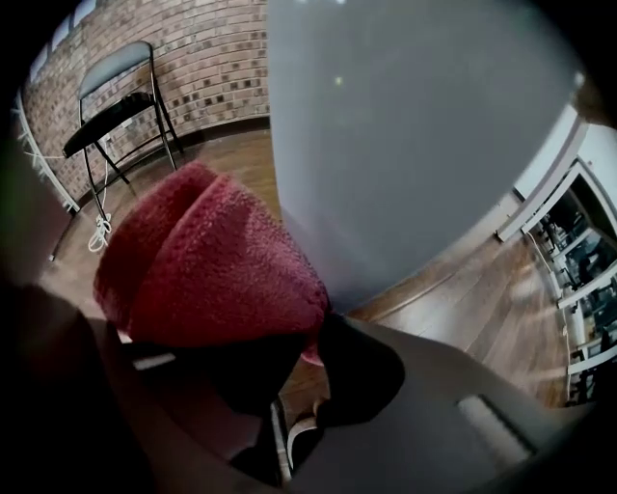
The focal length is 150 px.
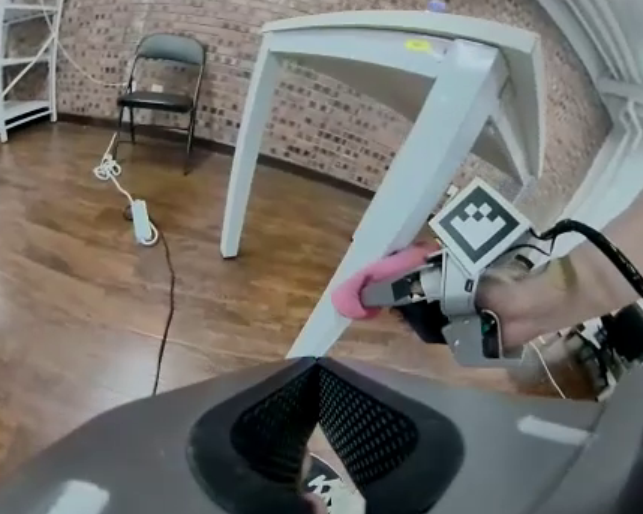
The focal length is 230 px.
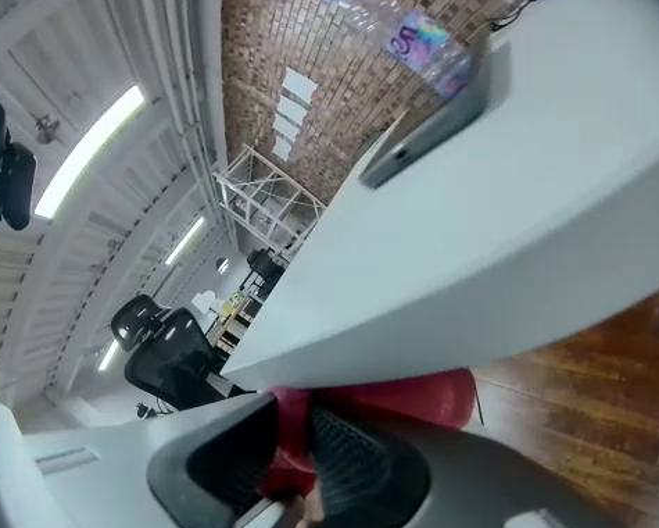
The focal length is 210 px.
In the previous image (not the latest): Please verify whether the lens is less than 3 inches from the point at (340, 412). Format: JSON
{"answer": false}

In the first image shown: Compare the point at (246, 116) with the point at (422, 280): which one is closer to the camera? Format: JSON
{"answer": "point at (422, 280)"}

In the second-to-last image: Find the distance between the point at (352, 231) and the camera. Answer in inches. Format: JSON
{"answer_in": 53.6}

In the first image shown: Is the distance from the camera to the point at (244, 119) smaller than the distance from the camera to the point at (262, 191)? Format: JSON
{"answer": false}

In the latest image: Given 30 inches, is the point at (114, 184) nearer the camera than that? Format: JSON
{"answer": false}

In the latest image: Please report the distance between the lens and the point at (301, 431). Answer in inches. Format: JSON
{"answer_in": 3.4}

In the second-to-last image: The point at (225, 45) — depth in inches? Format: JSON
{"answer_in": 42.5}

